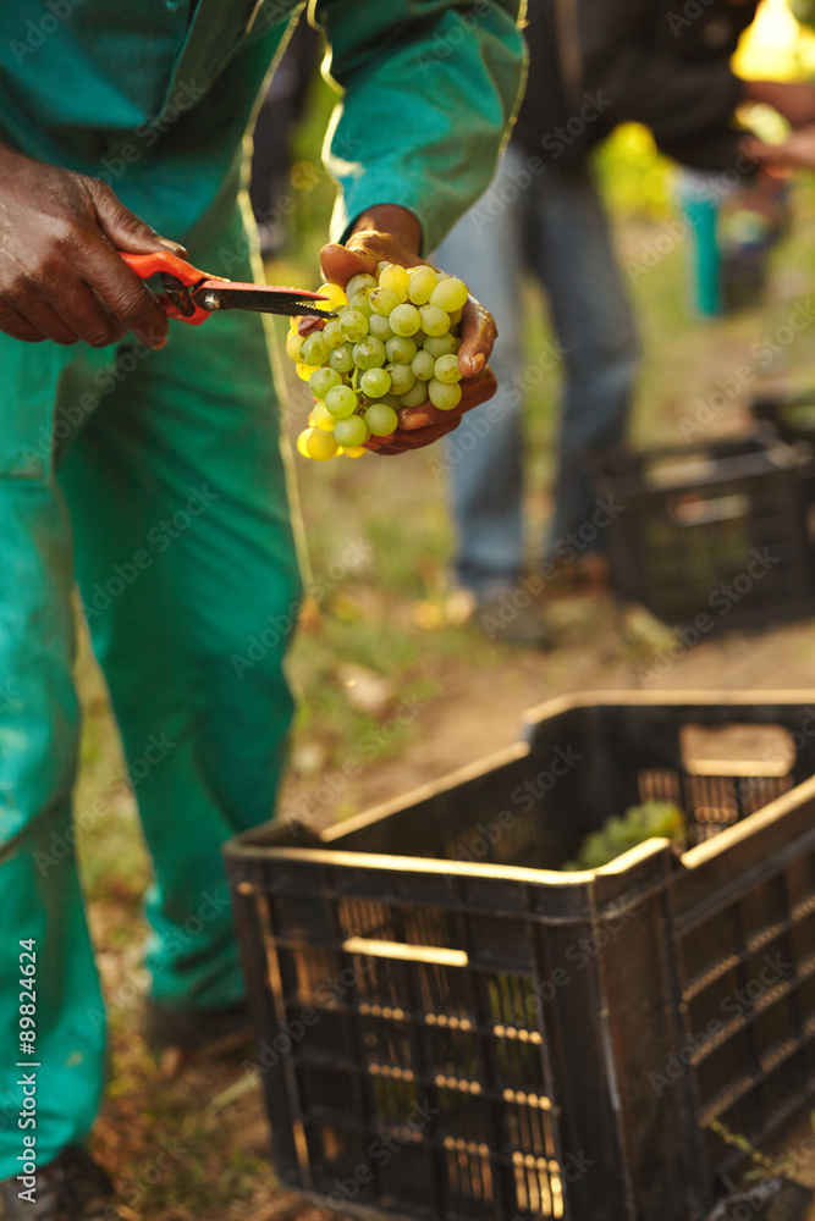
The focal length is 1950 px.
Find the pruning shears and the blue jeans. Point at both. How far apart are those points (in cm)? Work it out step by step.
Pruning shears: at (216, 292), depth ≈ 138.5 cm
Blue jeans: at (583, 346), depth ≈ 318.8 cm
Difference in the image plane ≈ 47.0 cm
Depth difference = 318.8 - 138.5 = 180.3 cm
Distance = √(difference in the image plane² + depth difference²) = √(47.0² + 180.3²) = 186.3 cm
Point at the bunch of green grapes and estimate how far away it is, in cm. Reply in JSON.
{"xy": [376, 355], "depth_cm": 136.7}
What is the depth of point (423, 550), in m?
3.598
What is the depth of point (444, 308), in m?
1.366
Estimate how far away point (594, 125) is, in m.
2.943
